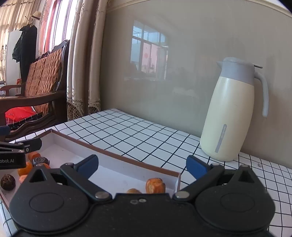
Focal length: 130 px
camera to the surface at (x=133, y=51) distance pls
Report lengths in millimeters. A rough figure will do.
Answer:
Looks like 524 millimetres.
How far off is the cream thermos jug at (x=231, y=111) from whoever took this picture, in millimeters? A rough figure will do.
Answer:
Close to 273 millimetres.
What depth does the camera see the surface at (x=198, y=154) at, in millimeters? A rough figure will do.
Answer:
Approximately 344 millimetres.
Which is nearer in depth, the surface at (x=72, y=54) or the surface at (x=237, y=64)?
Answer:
That would be the surface at (x=237, y=64).
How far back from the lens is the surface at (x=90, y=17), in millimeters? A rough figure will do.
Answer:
About 471 millimetres from the camera.
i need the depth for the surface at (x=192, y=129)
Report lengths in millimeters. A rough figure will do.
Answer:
Maybe 467 millimetres.
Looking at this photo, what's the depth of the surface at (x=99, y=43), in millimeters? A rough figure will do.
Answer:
536 millimetres, roughly.
